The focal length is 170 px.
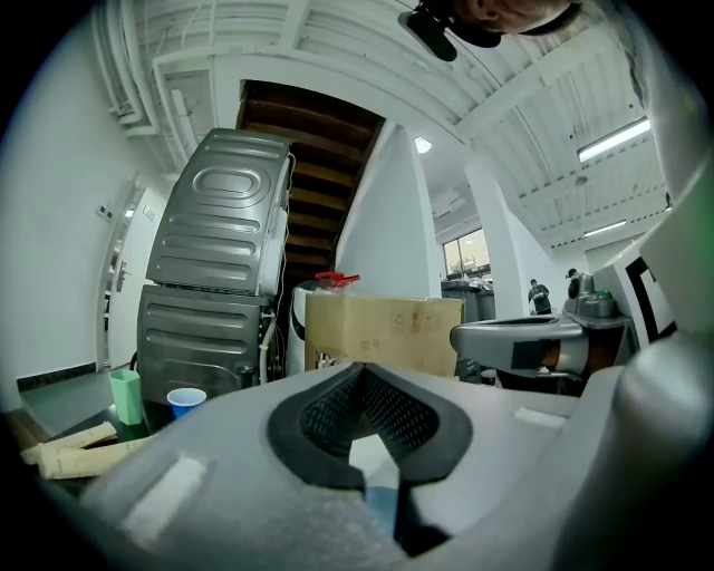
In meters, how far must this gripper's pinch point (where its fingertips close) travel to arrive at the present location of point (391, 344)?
0.373

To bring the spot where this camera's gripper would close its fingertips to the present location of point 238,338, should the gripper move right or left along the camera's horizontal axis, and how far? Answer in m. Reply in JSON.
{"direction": "left", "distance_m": 0.434}

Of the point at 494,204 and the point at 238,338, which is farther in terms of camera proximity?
the point at 494,204

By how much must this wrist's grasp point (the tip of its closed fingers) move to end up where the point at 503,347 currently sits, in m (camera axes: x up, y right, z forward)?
(0.005, 0.096, -0.015)

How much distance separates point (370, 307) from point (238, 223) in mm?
595

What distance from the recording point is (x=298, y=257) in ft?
7.085

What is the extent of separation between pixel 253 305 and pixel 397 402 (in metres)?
0.620

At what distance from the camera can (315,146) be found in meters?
1.258

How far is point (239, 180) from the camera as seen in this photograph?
0.571 m

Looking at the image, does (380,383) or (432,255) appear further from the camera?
(432,255)

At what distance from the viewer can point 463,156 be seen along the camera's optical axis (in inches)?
52.40

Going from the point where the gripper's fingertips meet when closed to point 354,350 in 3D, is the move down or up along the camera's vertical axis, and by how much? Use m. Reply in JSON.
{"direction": "down", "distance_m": 0.124}

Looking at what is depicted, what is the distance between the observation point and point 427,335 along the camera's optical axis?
0.514 m

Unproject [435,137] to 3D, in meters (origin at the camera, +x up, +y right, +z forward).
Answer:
(1.315, 0.697, 1.187)

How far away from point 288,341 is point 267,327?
75.0 centimetres

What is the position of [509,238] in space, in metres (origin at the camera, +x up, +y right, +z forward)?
(0.353, 1.230, 1.093)

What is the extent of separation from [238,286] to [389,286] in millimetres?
924

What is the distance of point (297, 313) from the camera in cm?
127.1

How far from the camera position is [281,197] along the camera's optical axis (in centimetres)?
75.1

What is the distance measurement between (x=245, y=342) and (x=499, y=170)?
294.9 cm

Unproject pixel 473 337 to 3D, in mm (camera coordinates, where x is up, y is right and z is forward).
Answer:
(-47, 95, 121)

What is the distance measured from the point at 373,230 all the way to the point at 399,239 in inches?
17.04

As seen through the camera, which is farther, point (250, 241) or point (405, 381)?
point (250, 241)

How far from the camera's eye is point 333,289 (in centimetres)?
68.3

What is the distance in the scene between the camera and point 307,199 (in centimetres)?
159.7

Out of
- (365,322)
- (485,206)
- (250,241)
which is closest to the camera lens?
(365,322)

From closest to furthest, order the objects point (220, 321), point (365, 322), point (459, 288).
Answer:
point (365, 322) < point (220, 321) < point (459, 288)
